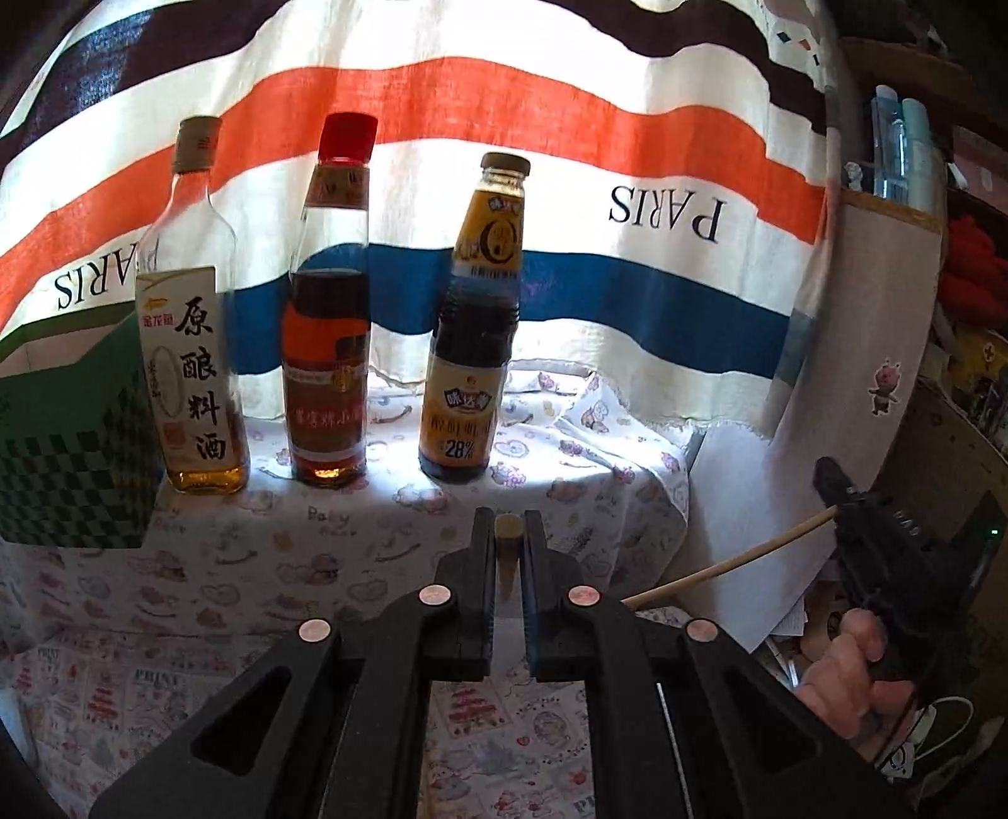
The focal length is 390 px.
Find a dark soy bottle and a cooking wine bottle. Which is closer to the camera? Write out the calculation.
Dark soy bottle: pixel (472, 353), depth ≈ 25.3 cm
Cooking wine bottle: pixel (194, 353), depth ≈ 17.6 cm
Comparison: 17.6 < 25.3
Closer: cooking wine bottle
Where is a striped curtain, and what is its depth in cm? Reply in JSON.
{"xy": [440, 158], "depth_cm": 20.7}
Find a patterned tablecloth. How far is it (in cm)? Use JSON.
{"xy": [251, 567], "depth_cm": 23.2}
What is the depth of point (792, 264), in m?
0.256
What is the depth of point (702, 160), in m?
0.200
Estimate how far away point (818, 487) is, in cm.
20.2
